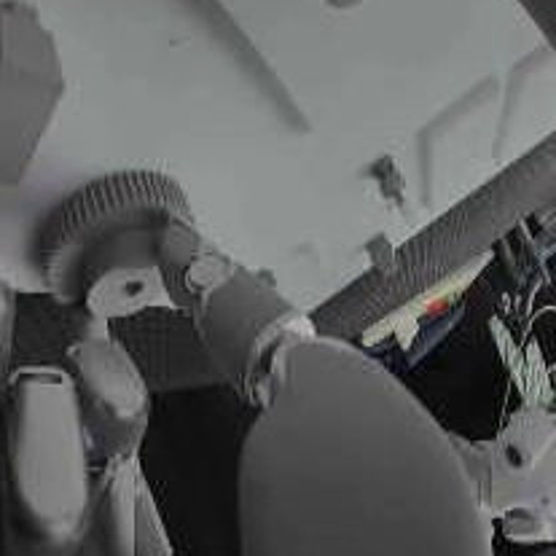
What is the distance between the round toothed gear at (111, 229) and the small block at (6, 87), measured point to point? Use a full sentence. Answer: Measured in 3D, the distance from the round toothed gear at (111, 229) to the small block at (6, 87) is 6.7 cm.
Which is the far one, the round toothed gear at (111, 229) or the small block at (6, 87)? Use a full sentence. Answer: Given the round toothed gear at (111, 229) and the small block at (6, 87), the farther one from the lens is the round toothed gear.
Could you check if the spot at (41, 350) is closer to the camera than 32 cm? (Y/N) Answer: Y.
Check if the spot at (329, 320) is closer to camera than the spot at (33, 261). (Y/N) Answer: N.
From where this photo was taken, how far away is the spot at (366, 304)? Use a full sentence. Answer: From the lens, the spot at (366, 304) is about 54.7 cm away.
